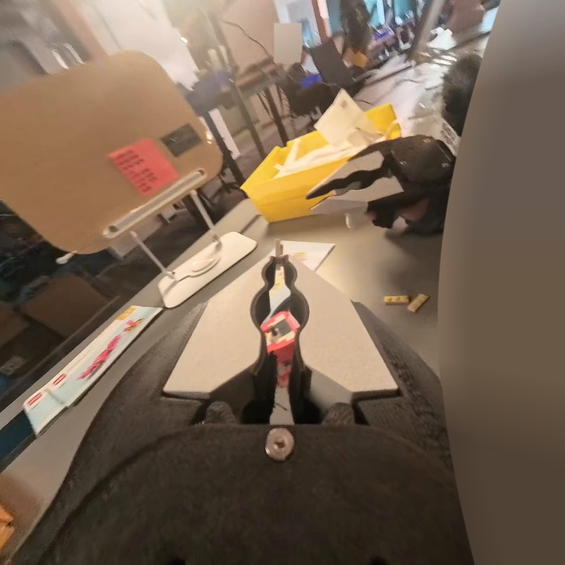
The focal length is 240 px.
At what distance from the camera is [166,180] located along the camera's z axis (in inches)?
17.48

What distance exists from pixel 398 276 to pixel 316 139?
0.447 metres

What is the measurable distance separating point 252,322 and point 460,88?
25.8cm

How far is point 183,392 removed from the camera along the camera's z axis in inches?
2.51

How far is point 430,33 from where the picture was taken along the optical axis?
3.413 feet

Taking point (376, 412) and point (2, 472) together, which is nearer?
point (376, 412)

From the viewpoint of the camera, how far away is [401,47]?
3.231m

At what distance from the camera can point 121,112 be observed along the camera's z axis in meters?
0.406

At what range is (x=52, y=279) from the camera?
121.53 inches

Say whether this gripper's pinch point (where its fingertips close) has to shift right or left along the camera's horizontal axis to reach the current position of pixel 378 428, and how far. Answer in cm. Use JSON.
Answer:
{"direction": "right", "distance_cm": 2.3}

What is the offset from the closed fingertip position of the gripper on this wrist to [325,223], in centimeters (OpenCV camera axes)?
(8.4, -10.0, 31.3)

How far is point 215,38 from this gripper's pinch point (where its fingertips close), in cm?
92.5

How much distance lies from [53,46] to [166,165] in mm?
4599

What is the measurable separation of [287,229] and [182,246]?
2714mm

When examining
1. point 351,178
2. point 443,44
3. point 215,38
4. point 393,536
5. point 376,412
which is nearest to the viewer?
point 393,536

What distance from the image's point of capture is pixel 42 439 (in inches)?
13.15

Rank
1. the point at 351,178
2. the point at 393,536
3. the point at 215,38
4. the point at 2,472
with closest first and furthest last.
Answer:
the point at 393,536 → the point at 351,178 → the point at 2,472 → the point at 215,38

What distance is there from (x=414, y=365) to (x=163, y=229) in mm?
4322

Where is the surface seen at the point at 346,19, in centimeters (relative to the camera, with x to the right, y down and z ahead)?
(66.2, -271.7, 245.2)

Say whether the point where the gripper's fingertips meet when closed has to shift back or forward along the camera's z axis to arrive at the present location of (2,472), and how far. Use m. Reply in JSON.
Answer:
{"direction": "forward", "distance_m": 0.165}

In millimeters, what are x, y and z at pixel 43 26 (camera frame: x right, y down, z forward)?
(-2830, -3032, 2809)

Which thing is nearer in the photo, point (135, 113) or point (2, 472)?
point (2, 472)

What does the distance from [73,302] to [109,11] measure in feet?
15.289

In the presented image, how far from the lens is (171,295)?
0.495 m

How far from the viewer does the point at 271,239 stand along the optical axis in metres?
0.509

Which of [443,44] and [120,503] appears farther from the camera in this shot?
[443,44]

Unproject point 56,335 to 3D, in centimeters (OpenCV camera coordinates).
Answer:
(-216.7, 50.8, 226.8)
